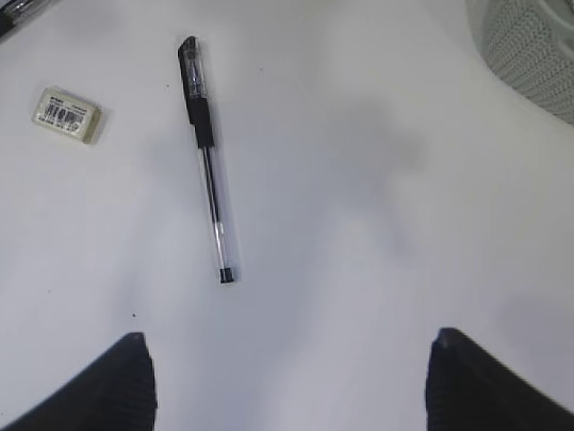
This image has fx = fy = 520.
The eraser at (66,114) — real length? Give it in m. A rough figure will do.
0.03
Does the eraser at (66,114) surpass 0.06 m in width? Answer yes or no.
No.
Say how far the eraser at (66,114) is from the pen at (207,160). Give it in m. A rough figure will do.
0.09
